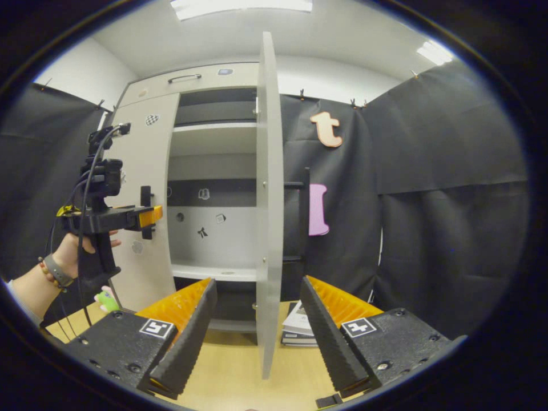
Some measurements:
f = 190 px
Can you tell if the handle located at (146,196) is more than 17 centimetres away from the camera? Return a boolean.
true

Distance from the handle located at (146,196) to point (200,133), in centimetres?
25.5 centimetres

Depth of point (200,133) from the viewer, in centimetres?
46.9 centimetres

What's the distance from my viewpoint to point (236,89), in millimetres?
456 millimetres

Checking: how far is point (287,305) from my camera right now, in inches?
31.5 inches

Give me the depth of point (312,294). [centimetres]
11.7 centimetres

